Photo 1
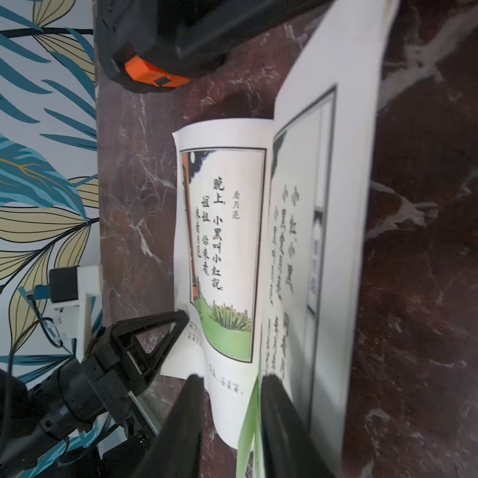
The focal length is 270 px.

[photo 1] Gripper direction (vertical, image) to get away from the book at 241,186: down.
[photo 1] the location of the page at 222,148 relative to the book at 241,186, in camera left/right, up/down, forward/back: 1 cm to the left, 3 cm up and 0 cm forward
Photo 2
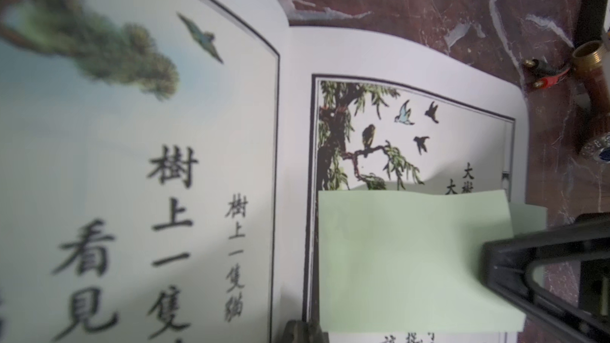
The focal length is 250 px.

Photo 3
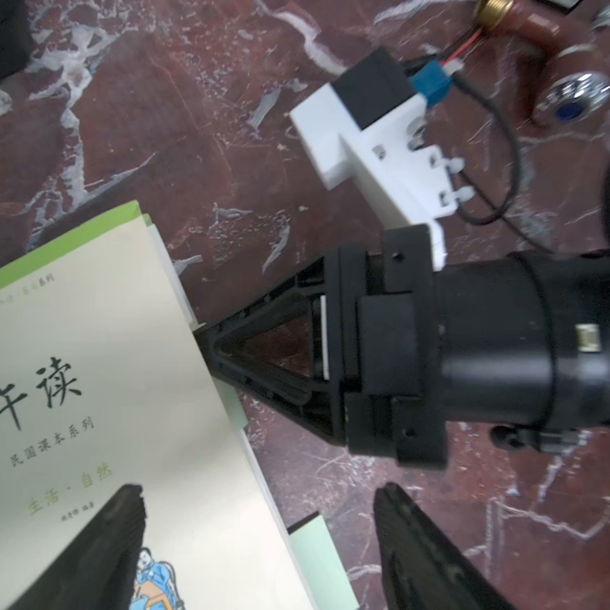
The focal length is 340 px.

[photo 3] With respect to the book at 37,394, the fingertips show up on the right side of the frame.
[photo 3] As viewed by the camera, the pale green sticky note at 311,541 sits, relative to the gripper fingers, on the right.
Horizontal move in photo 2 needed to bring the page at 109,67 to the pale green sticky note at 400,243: right.
